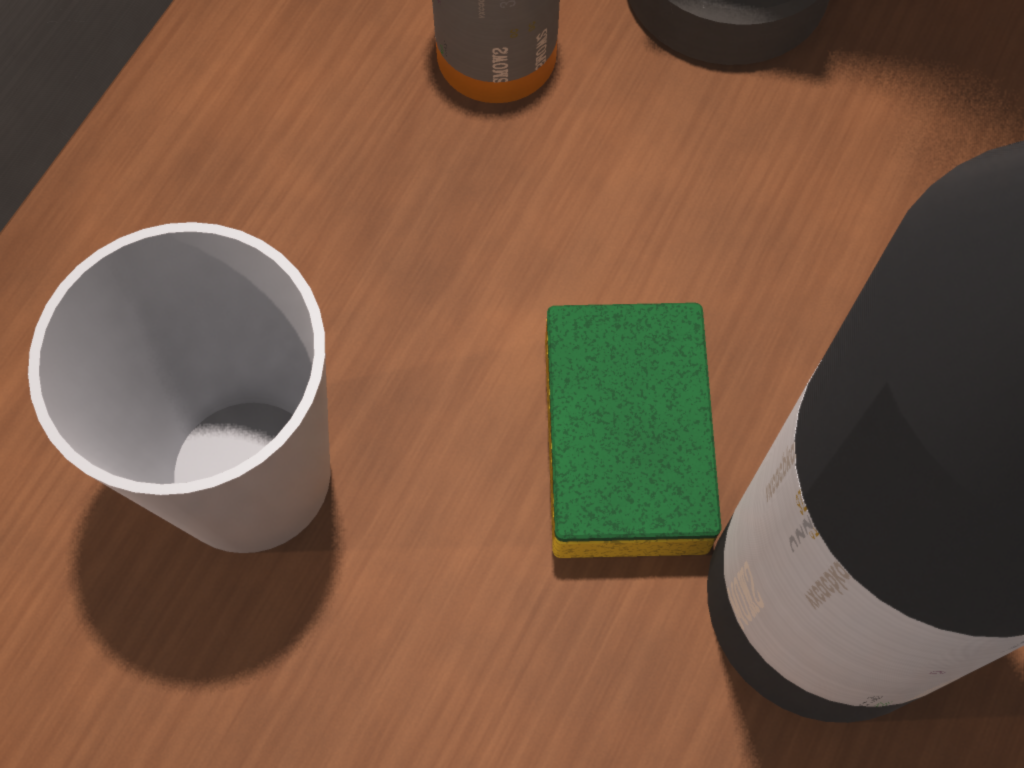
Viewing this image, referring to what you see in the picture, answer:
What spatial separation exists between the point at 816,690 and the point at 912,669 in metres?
0.063

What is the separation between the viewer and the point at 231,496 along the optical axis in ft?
1.257

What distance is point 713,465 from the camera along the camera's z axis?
0.457 meters

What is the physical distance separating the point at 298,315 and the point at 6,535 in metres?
0.157

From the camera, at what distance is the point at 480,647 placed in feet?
1.520

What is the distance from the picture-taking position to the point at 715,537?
1.486 feet

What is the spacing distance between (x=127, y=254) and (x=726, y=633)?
231 millimetres

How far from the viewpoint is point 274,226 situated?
1.721ft

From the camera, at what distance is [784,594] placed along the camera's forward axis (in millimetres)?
367

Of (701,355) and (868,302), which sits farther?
(701,355)

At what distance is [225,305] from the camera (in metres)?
0.431

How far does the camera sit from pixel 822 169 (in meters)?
0.535

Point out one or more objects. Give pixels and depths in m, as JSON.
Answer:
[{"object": "sponge", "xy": [630, 431], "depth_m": 0.462}]

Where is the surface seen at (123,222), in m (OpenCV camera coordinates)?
(-0.154, -0.064, 0.525)

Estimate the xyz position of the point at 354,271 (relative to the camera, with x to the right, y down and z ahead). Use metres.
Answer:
(-0.062, -0.044, 0.517)

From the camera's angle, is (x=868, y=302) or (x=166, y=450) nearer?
(x=868, y=302)

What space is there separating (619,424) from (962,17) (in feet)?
0.821

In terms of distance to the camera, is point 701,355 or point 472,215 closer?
point 701,355
